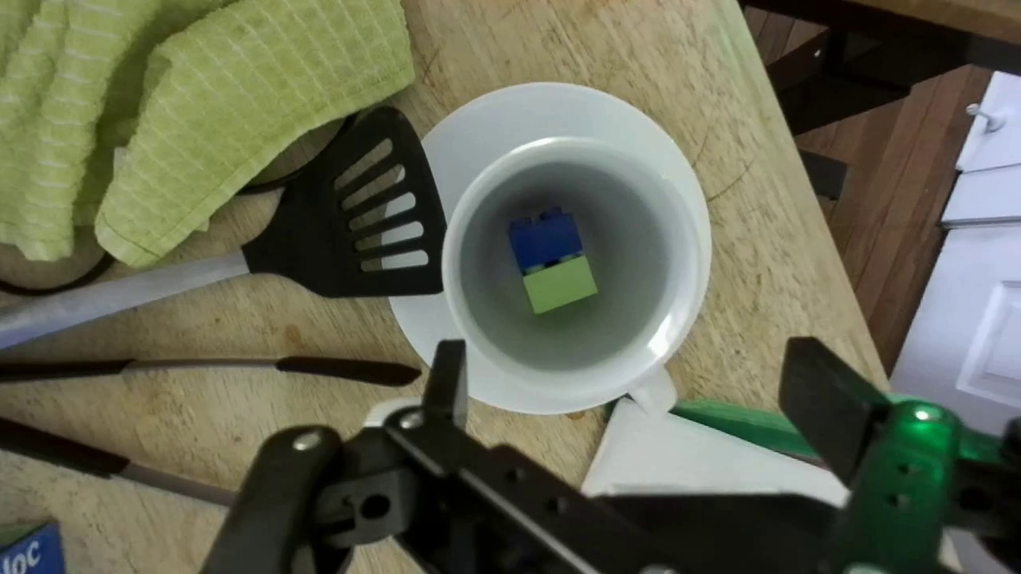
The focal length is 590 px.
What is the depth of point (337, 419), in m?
0.319
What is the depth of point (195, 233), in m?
0.309
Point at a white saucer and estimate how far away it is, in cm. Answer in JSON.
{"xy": [526, 112], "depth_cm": 30.0}
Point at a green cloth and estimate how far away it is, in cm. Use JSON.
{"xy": [193, 82], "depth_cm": 25.5}
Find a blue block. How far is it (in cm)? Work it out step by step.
Location: (544, 240)
Opposite edges: (512, 249), (576, 228)
Size in pixels = sqrt((576 - 512)^2 + (249 - 228)^2) = 67 px
Physical size: about 3.2 cm
Distance from the camera = focal length * physical size / size in pixels = 590 * 3.2 / 67 = 28.2 cm
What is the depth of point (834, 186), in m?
1.176
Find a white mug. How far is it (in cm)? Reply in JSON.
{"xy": [586, 351], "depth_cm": 24.2}
